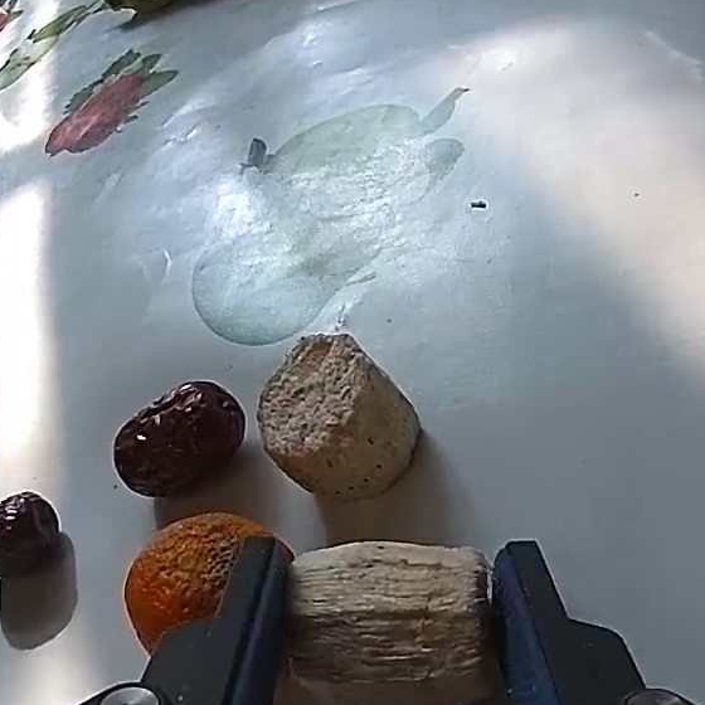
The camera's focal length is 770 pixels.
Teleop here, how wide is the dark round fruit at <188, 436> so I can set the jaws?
20 mm.
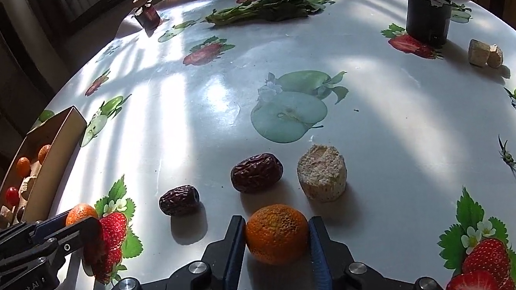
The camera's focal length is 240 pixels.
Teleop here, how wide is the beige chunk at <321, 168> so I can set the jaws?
27 mm.
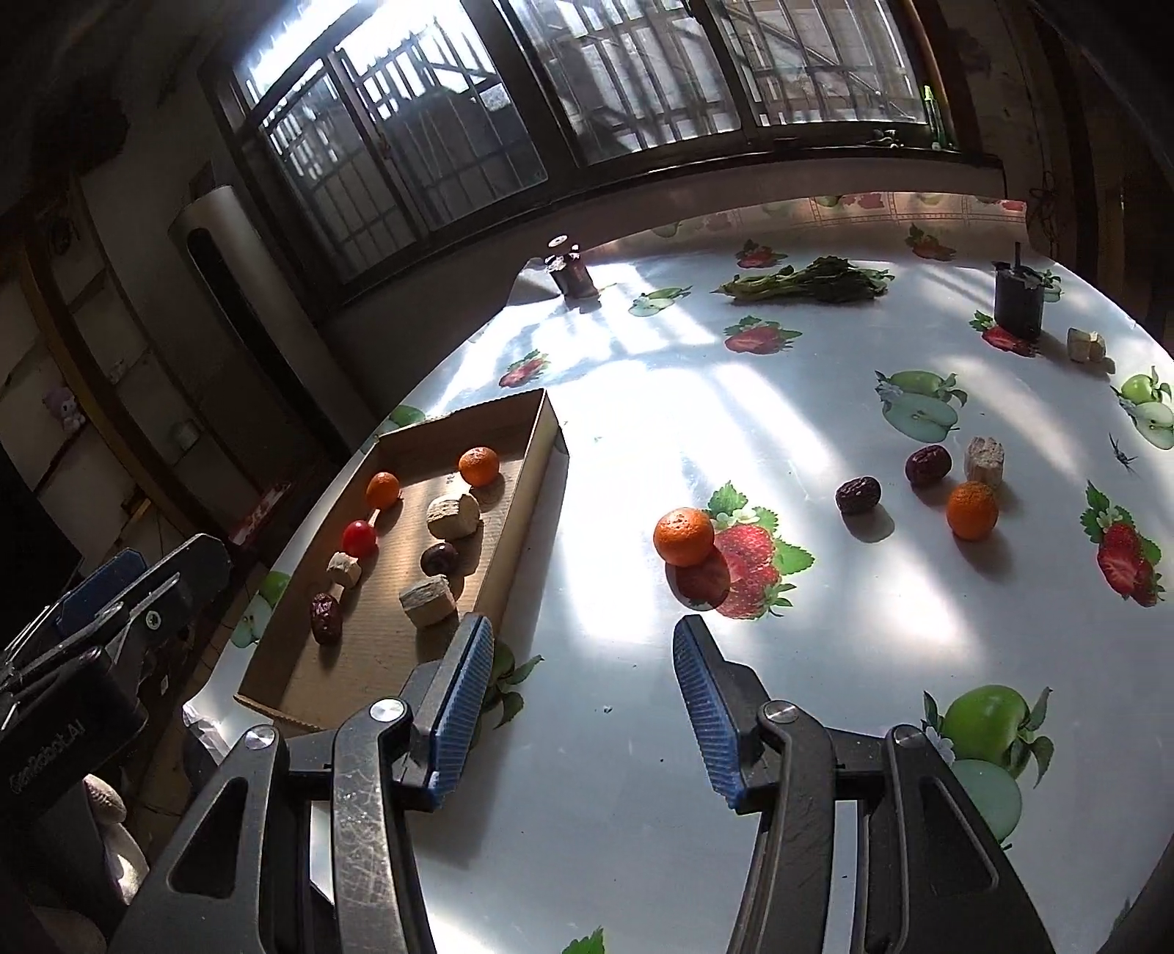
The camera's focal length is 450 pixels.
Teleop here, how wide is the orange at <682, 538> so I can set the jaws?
32 mm.
